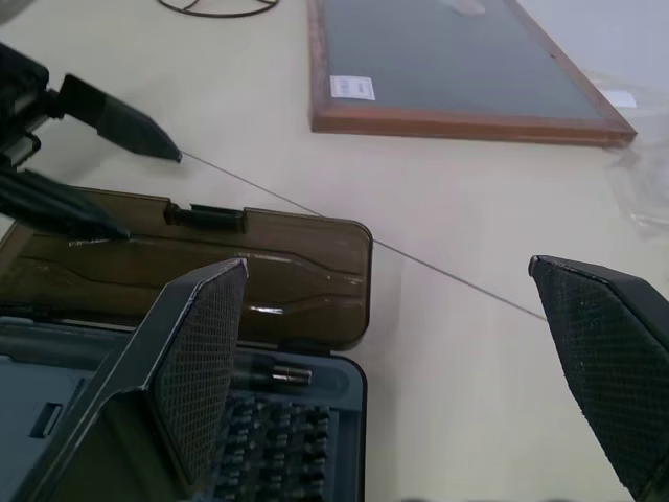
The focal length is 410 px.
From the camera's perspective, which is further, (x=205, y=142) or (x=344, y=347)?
(x=205, y=142)

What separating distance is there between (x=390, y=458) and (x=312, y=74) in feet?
1.096

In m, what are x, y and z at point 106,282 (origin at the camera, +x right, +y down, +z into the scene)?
(-0.122, 0.018, 0.223)

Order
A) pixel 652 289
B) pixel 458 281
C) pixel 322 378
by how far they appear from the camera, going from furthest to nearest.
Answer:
pixel 458 281
pixel 322 378
pixel 652 289

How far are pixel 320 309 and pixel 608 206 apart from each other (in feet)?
0.816

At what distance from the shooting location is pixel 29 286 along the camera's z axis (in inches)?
8.53

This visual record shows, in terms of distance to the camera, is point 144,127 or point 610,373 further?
point 144,127

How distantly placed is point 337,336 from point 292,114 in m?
0.227

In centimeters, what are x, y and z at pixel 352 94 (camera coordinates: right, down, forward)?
(2.0, -14.0, 37.4)

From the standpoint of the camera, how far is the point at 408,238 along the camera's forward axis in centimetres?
27.9

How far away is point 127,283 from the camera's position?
22.5cm

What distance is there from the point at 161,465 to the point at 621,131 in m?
0.444

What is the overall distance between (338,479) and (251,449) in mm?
37

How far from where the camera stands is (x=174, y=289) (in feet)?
0.244

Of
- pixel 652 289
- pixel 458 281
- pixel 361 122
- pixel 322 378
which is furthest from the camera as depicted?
pixel 361 122

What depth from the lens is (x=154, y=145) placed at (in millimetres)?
290

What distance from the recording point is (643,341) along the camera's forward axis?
0.064 m

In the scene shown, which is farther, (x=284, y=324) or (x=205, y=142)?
(x=205, y=142)

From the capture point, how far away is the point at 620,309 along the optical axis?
0.069 meters

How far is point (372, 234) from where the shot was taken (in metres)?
0.280

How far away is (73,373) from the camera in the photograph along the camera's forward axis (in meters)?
0.182

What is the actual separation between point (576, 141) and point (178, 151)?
34.6cm

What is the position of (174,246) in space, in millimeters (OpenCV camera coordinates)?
(-92, -2, 244)
